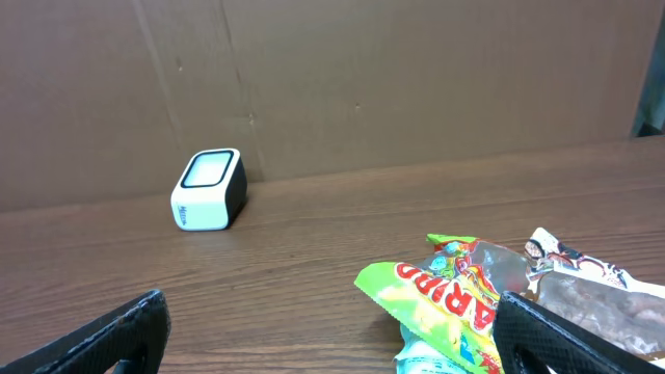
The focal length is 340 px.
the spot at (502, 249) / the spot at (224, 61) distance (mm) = 506
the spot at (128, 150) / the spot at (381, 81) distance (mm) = 500
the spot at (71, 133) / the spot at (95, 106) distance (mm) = 83
